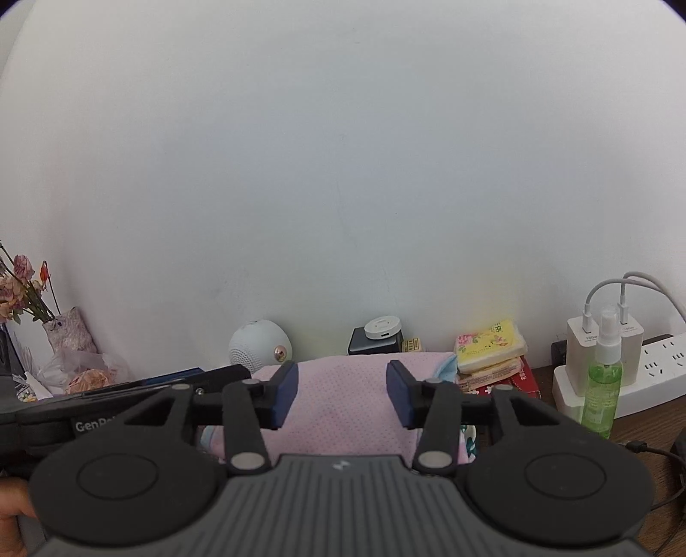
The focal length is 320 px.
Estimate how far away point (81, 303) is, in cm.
64.1
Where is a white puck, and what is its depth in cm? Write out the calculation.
Location: (377, 336)
Edges: (364, 332), (401, 323)
Span in pixels = √((401 − 364)² + (332 − 323)²) = 38 px
True span ≈ 3.9 cm
Distance = focal length × true span ÷ span in pixels = 320 × 3.9 ÷ 38 = 32.8 cm
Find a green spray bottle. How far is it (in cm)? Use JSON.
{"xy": [603, 381], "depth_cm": 17.8}
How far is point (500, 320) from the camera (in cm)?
32.4
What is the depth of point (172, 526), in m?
0.034
